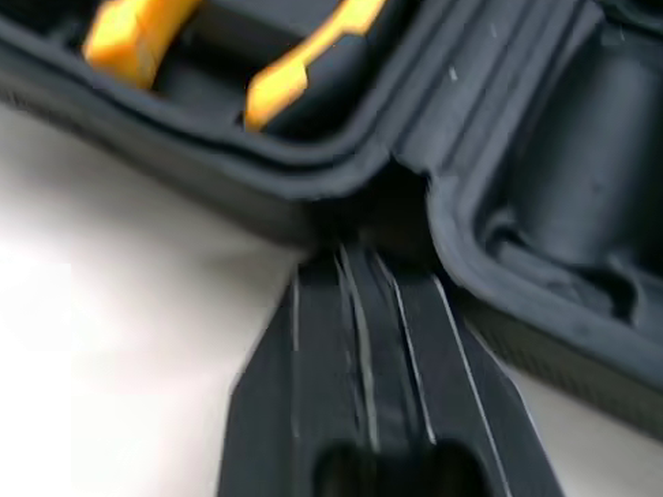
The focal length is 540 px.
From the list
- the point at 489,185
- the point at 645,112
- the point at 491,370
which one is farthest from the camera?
the point at 645,112

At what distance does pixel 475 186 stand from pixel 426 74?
0.070 ft

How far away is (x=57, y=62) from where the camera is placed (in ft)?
0.28

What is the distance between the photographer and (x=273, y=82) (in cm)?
9.1

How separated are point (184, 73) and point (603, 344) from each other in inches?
3.70

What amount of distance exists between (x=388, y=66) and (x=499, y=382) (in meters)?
0.05

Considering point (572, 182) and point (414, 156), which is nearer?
point (414, 156)

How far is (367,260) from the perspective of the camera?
0.08 meters

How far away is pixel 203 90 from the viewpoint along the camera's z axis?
0.11 metres

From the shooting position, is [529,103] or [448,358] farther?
[529,103]

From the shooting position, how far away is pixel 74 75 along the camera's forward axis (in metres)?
0.09

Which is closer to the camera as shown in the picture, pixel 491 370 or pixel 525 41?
pixel 491 370

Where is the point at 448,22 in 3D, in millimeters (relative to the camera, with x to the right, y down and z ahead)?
(21, -40, 94)

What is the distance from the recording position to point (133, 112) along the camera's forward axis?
0.08 metres

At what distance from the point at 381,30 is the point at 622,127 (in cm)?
5.5

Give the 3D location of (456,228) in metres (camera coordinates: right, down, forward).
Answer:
(0.018, -0.003, 0.077)

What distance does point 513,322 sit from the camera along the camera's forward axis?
0.07m

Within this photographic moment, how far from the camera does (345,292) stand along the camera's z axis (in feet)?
0.23

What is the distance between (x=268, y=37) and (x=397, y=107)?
3.7cm

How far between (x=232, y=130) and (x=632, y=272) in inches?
2.85

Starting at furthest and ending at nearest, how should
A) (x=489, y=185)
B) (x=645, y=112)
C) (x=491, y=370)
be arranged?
(x=645, y=112) > (x=489, y=185) > (x=491, y=370)

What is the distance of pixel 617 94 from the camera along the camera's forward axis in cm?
11.5

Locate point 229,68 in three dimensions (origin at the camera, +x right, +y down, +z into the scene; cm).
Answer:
(-2.2, -3.8, 11.3)
